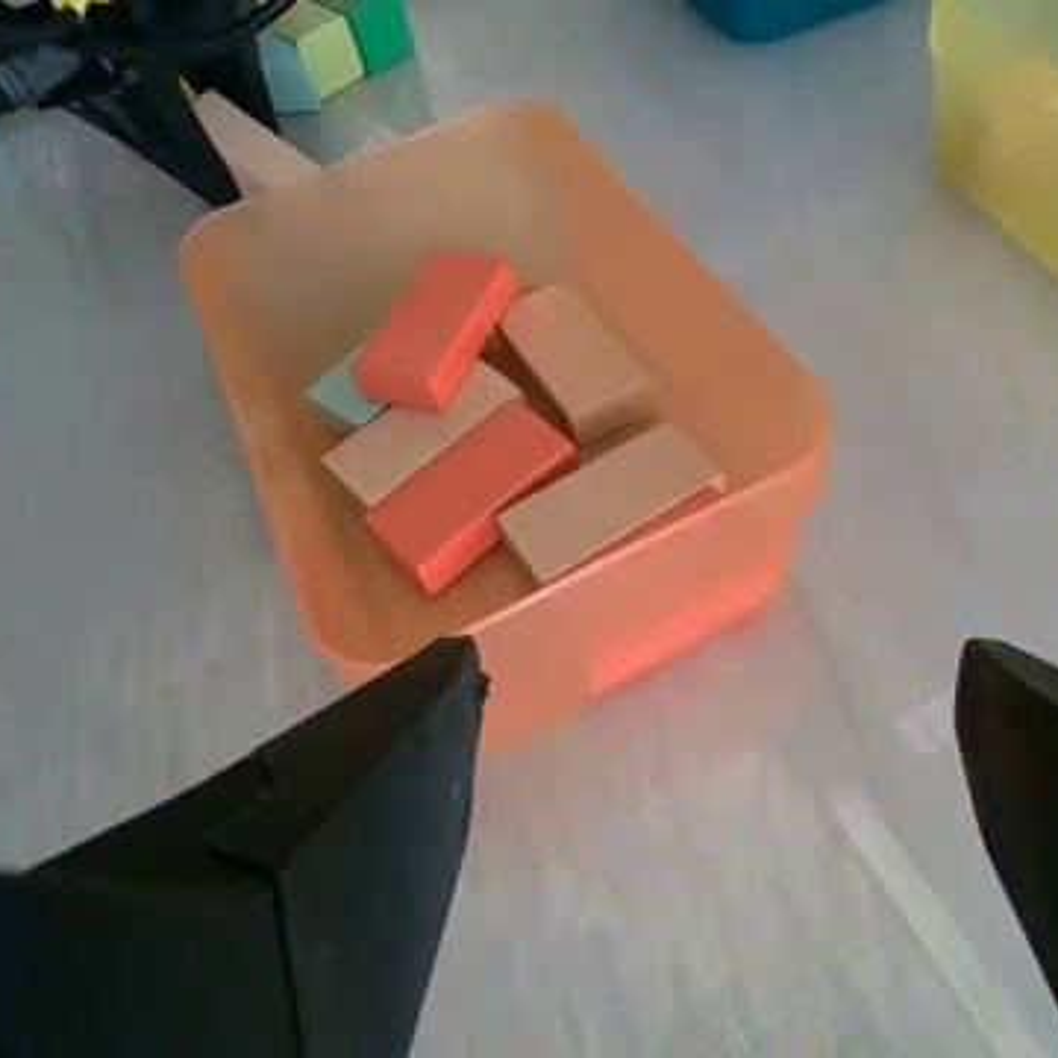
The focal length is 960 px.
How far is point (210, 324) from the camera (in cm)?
27.0
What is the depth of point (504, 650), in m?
0.21
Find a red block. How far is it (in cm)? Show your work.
Pixel: (421, 354)
Opposite edges: (397, 305), (477, 354)
Size in pixels = √((477 - 397)² + (354 - 305)²) = 94 px
True size ≈ 3.1 cm
Depth = focal length × true size / size in pixels = 960 × 3.1 / 94 = 31.7 cm
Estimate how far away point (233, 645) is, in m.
0.28
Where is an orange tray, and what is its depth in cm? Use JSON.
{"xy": [498, 186], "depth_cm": 32.4}
